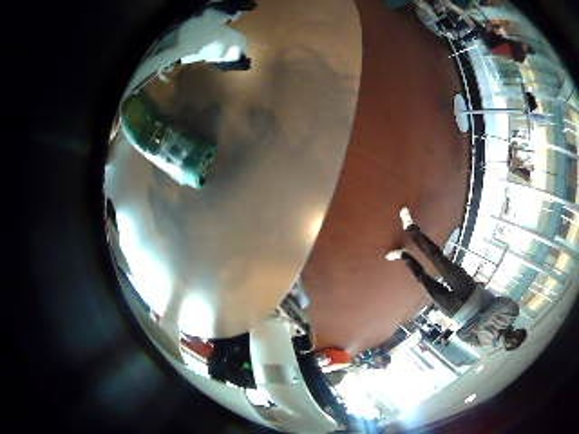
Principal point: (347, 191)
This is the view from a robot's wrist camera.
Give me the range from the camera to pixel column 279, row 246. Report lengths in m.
roughly 0.11 m
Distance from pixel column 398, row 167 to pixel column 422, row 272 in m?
roughly 1.01 m
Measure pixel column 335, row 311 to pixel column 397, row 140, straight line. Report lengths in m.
roughly 1.90 m
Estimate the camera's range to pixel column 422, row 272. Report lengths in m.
roughly 1.06 m
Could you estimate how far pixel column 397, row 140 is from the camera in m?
roughly 1.06 m
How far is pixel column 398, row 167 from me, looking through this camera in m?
roughly 1.13 m
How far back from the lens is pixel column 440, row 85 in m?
roughly 1.18 m
